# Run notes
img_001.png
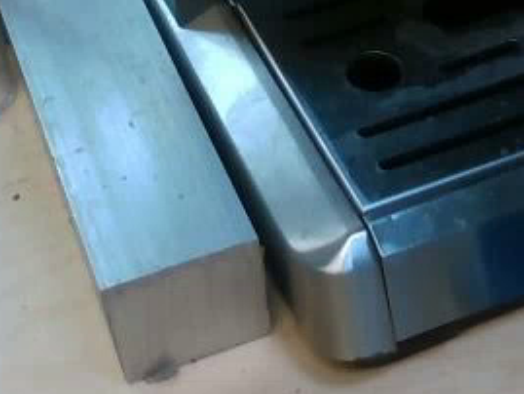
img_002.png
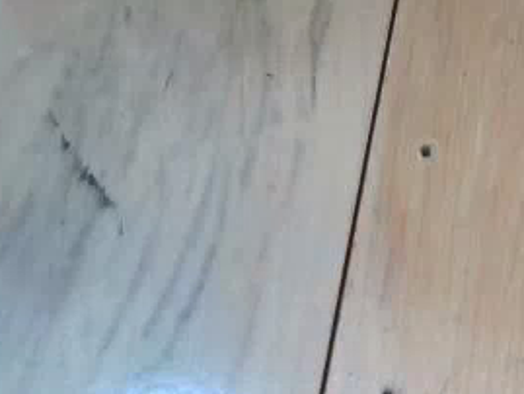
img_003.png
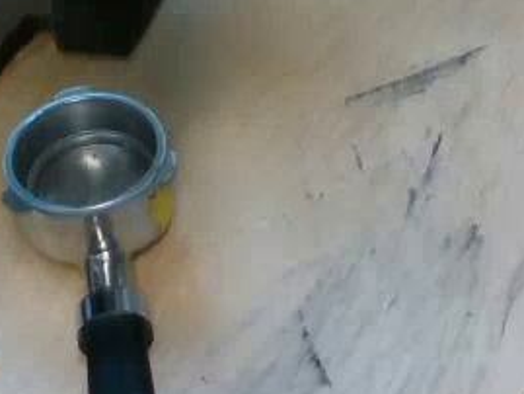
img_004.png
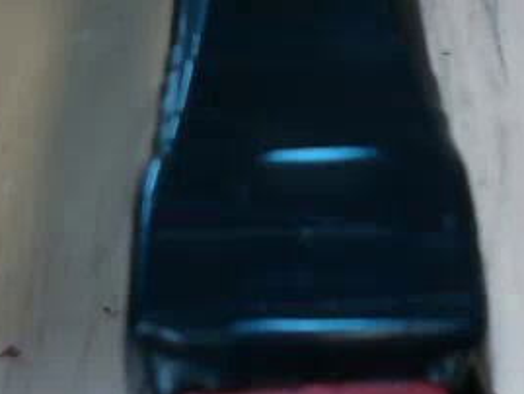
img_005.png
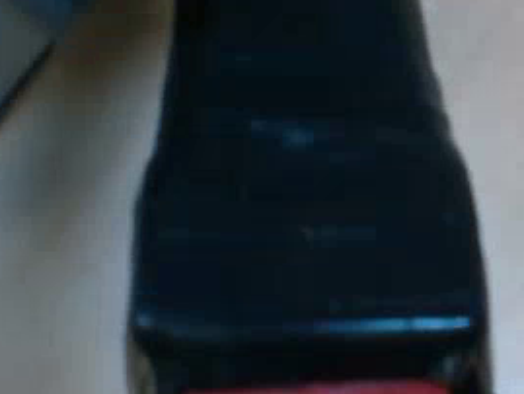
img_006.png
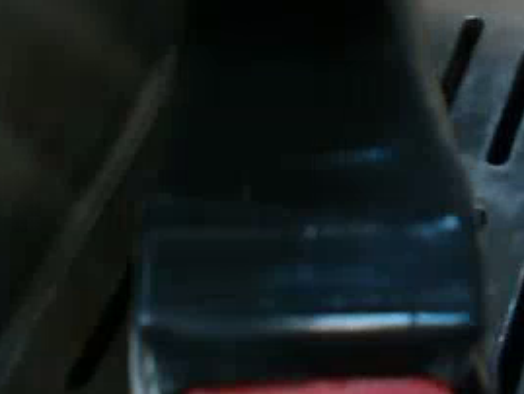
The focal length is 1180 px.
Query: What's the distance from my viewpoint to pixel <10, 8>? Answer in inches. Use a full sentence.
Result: Pixel <10, 8> sits 8.6 inches from the camera.
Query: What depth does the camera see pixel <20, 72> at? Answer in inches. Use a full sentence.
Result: Relative to the camera, pixel <20, 72> sits at a depth of 8.9 inches.
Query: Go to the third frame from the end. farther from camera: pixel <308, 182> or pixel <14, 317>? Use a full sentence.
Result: Between pixel <308, 182> and pixel <14, 317>, the object deeper in the scene is pixel <14, 317>.
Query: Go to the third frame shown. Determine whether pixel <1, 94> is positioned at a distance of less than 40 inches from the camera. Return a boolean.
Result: true
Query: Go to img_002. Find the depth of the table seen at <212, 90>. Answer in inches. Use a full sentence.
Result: The z-distance from the camera to the table seen at <212, 90> is 12.9 inches.
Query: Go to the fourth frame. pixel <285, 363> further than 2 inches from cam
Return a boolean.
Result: true
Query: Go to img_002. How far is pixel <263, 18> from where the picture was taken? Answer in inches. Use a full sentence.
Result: The depth of pixel <263, 18> is 13.3 inches.
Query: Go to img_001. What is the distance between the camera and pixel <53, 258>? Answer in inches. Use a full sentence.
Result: Relative to the camera, pixel <53, 258> sits at a depth of 16.8 inches.
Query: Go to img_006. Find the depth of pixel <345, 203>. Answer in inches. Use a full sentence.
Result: From where the picture was taken, pixel <345, 203> is about 3.6 inches away.
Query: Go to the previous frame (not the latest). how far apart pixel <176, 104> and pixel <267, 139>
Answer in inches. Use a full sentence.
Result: The distance from pixel <176, 104> to pixel <267, 139> is 0.4 inches.
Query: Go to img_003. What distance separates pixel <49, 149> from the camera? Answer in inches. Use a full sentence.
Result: Looking through the camera, pixel <49, 149> is about 17.6 inches away.
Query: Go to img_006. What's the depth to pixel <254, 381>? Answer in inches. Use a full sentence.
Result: The z-distance from the camera to pixel <254, 381> is 3.3 inches.
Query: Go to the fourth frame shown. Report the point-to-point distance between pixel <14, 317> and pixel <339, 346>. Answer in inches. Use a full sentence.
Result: Pixel <339, 346> lies at a distance from pixel <14, 317> of about 6.8 inches.
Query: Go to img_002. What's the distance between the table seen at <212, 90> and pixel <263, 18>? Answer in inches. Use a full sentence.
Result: From the table seen at <212, 90> to pixel <263, 18> it is 1.1 inches.
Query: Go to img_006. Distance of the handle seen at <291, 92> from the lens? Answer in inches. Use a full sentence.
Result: As far as I can tell, the handle seen at <291, 92> is 3.9 inches from the camera.
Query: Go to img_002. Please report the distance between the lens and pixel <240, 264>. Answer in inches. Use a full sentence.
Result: Pixel <240, 264> is at a depth of 12.2 inches.
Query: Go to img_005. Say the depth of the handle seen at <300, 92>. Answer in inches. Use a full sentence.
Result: The handle seen at <300, 92> is at a depth of 4.0 inches.
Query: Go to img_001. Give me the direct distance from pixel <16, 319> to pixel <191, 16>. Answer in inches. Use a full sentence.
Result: Pixel <16, 319> and pixel <191, 16> are 4.9 inches apart.
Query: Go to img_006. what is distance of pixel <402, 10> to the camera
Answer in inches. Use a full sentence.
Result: From the lens, pixel <402, 10> is about 4.2 inches away.
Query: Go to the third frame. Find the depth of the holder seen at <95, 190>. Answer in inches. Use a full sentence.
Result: The depth of the holder seen at <95, 190> is 17.5 inches.
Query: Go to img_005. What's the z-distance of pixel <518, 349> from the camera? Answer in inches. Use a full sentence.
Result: Measured from the camera, pixel <518, 349> is 10.1 inches away.
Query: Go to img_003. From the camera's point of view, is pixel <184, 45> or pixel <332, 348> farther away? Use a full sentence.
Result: Of pixel <332, 348> and pixel <184, 45>, the one with the larger depth is pixel <184, 45>.
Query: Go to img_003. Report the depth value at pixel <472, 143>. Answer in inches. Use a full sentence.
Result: From where the picture was taken, pixel <472, 143> is about 18.7 inches away.
